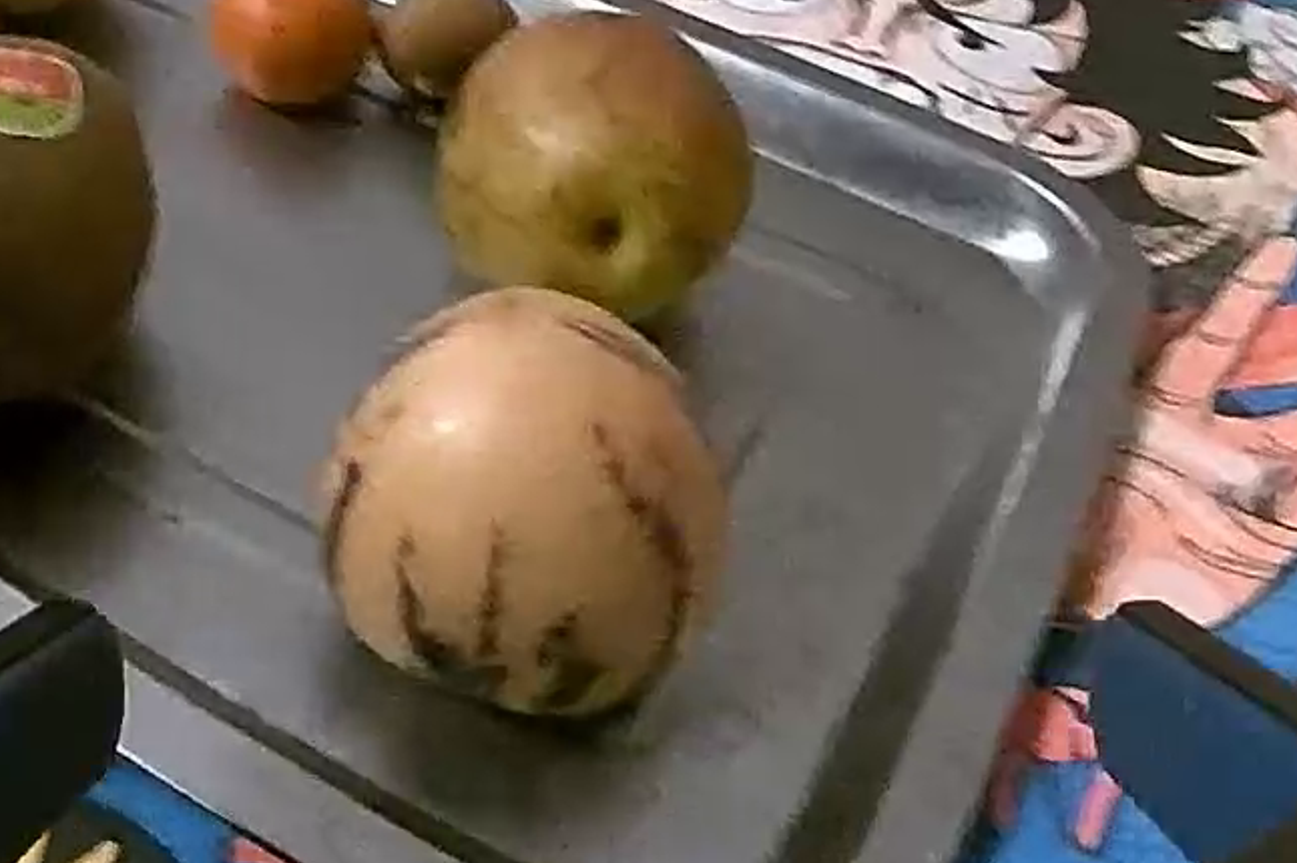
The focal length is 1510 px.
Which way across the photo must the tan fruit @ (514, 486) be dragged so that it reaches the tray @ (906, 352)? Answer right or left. right
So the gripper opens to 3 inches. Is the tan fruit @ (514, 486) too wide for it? No.
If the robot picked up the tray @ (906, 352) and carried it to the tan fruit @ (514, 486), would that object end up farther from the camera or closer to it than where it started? closer
